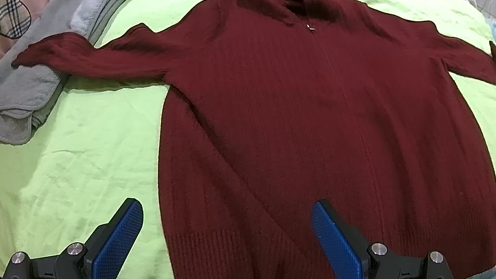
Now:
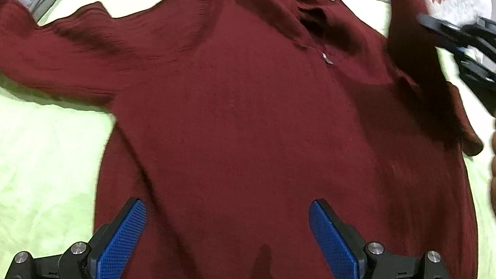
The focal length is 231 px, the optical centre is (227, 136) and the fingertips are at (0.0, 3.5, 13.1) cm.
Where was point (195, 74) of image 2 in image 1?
[217, 54]
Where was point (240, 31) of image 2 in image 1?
[244, 24]
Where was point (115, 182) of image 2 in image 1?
[174, 126]
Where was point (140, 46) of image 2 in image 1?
[178, 45]
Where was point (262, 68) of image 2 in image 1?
[262, 43]
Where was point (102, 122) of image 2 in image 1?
[161, 90]
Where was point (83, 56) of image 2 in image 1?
[140, 57]
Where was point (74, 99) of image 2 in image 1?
[139, 82]
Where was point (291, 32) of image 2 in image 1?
[281, 17]
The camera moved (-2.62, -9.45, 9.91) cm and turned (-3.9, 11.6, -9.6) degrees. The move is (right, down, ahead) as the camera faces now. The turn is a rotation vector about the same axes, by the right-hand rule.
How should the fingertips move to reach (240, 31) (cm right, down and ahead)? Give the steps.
In image 1: (244, 24)
Lens distortion: too large to triangulate
Estimated depth: about 27.3 cm
Right of the camera: about 1.6 cm
Down from the camera: about -13.5 cm
Offset = (right, down, depth) - fingertips = (1.6, -13.5, 27.3) - (0.0, 3.5, 13.1) = (1.6, -17.0, 14.2) cm
Between the fingers? no
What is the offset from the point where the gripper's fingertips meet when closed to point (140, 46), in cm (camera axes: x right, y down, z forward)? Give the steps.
In image 1: (178, 45)
Lens distortion: significant, but it mostly cancels in the depth
Without the rotation = (178, 45) rotated by (3.9, -11.6, 9.6) degrees = (143, 8)
Parallax in y = 8 - 46 = -38 px
Pixels from centre = 8 - 136 = -128 px
Depth = (focal length * move down - pixels from centre * move ahead) / parallax = (231 * (-9.45) - (-128) * 9.91) / (-38) = (-2182.95 - (-1268.48)) / (-38) = -914.47 / (-38) = 24.1 cm
Right of the camera: about -10.1 cm
Down from the camera: about -10.5 cm
Offset = (right, down, depth) - fingertips = (-10.1, -10.5, 24.1) - (0.0, 3.5, 13.1) = (-10.1, -14.0, 11.0) cm
Between the fingers? no
